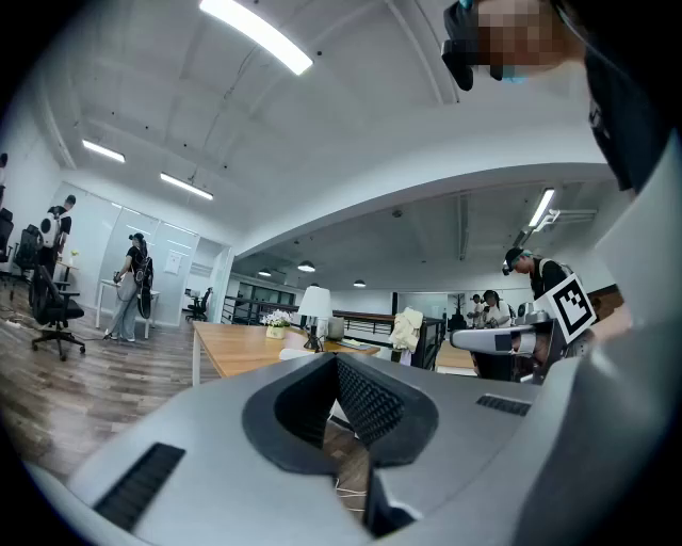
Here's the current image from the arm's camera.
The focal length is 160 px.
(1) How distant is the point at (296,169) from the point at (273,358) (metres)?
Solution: 3.34
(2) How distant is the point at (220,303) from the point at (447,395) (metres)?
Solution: 4.86
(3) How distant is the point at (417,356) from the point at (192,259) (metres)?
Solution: 4.72
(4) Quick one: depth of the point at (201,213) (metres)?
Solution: 3.19
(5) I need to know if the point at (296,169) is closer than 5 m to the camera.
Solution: Yep.
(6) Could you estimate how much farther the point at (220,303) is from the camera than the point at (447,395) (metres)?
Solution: 3.60
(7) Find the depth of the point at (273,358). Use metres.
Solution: 0.59
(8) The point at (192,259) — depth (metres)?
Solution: 3.11
